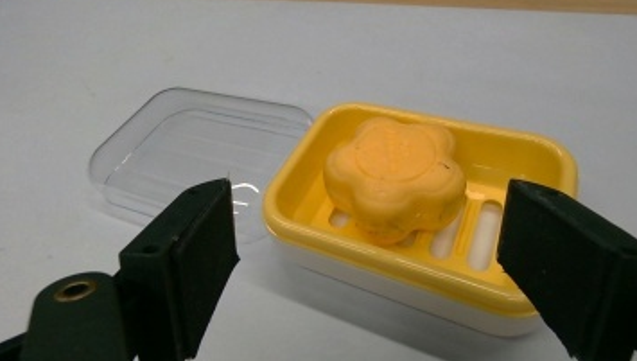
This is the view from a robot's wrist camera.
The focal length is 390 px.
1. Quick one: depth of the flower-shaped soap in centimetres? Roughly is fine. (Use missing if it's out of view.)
17 centimeters.
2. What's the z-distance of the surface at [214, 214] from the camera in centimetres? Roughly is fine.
8 centimeters.
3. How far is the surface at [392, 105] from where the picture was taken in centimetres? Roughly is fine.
27 centimeters.
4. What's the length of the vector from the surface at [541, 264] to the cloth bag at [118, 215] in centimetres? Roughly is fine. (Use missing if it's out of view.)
missing
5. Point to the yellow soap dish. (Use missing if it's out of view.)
[402, 268]
